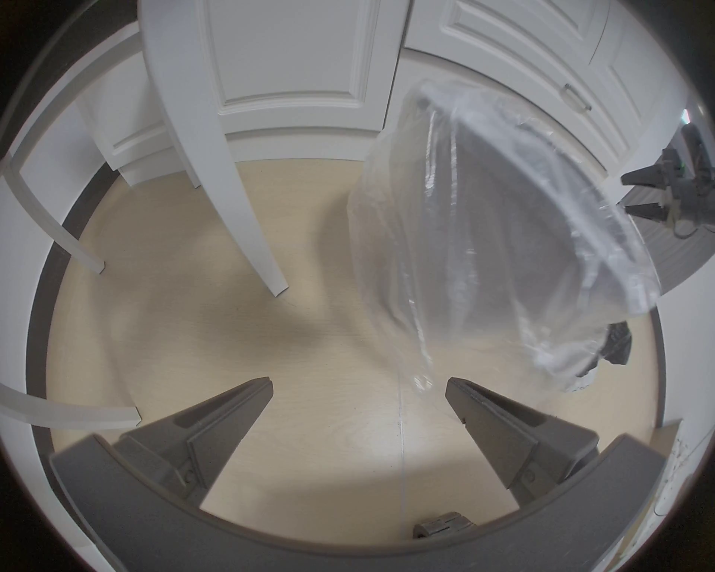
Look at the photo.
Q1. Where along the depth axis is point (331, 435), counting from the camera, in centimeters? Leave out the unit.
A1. 20.5

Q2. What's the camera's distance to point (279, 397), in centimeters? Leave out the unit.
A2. 21.6

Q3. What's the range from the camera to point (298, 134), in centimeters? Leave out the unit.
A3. 34.7

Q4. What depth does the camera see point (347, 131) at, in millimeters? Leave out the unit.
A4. 346

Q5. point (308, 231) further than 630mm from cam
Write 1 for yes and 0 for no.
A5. 0

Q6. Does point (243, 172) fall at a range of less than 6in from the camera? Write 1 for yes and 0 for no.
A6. 0

